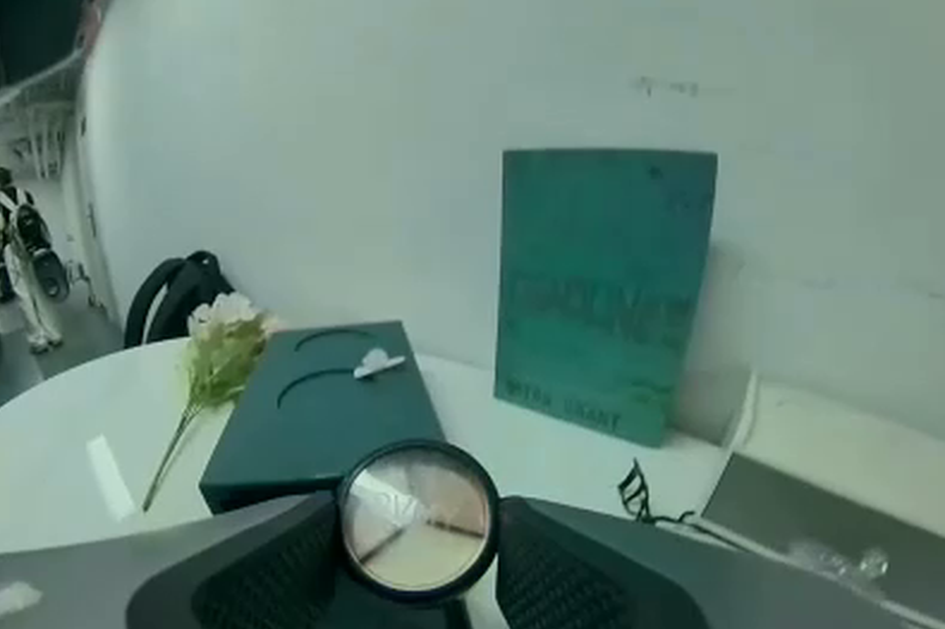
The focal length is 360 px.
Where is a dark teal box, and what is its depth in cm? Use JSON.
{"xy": [305, 419], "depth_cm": 23.9}
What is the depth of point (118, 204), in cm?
147.1
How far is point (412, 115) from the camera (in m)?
0.392
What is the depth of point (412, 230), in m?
0.443
